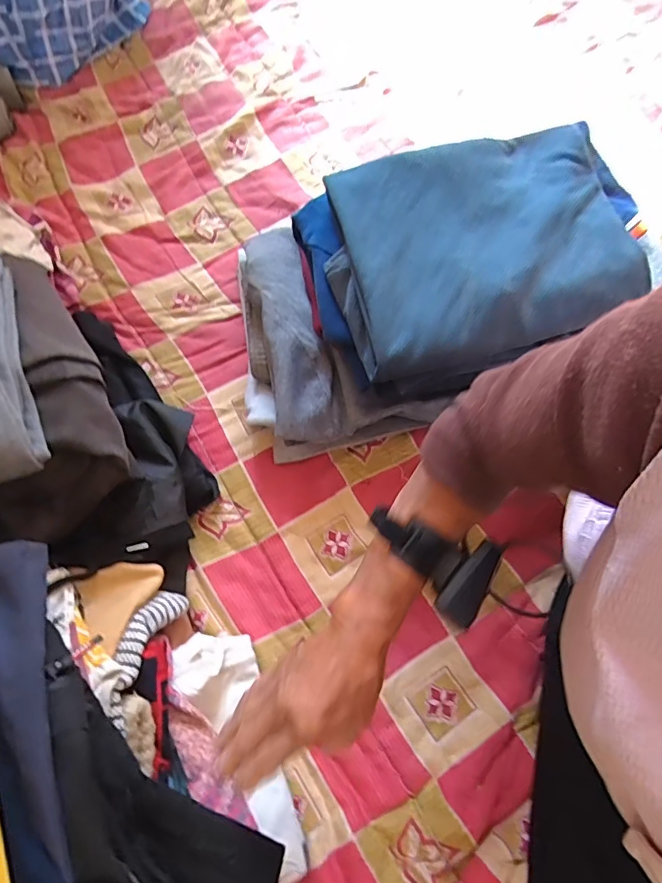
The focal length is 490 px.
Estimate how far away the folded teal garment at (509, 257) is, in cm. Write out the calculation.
Endpoints: (346, 300), (635, 216)
Actual size ≈ 30.1 cm
Size in pixels = √((635 - 346)² + (300 - 216)²) = 301 px
Distance = focal length × actual size / size in pixels = 490 × 30.1 / 301 = 49.0 cm
